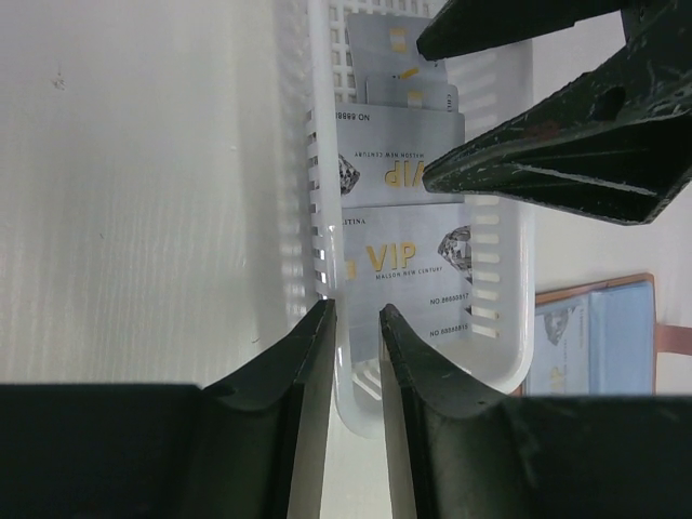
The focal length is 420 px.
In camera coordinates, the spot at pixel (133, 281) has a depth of 0.158 m.
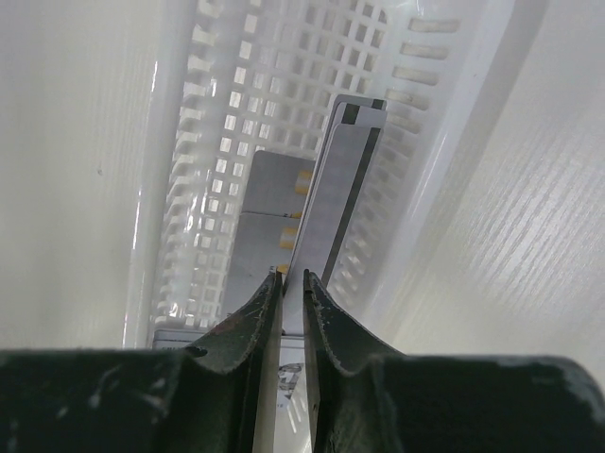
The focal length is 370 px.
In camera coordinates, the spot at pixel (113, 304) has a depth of 0.257 m.
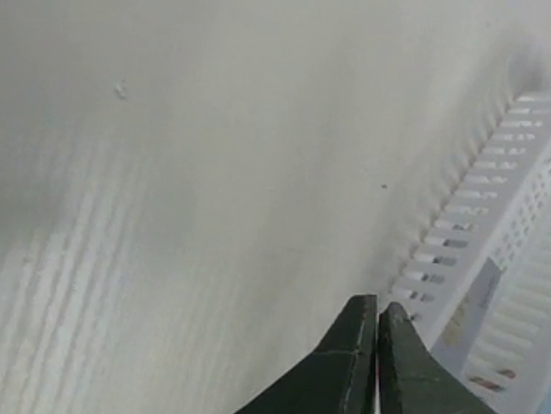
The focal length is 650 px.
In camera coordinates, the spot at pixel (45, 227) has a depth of 0.180 m.
